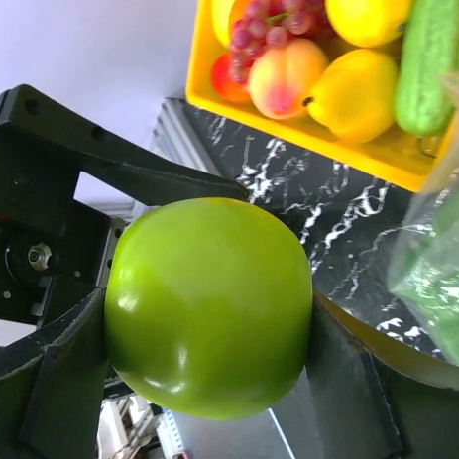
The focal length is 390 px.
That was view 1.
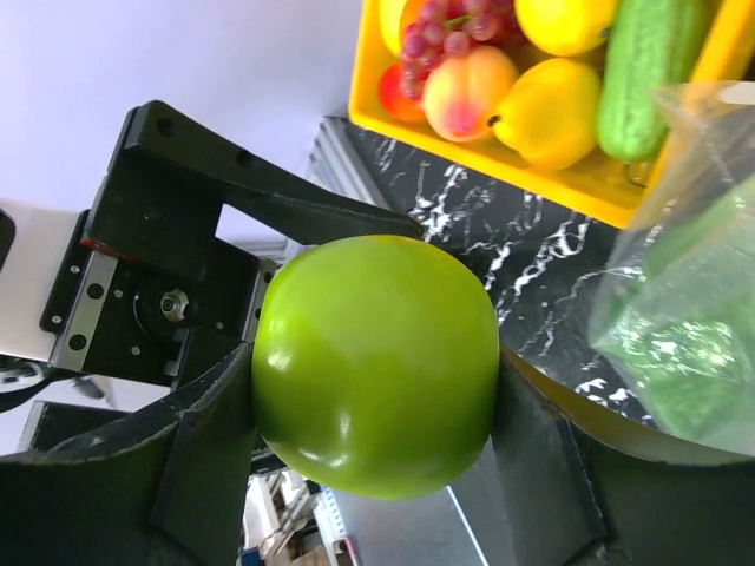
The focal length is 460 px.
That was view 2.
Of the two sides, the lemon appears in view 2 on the right.
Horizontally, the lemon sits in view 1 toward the right.
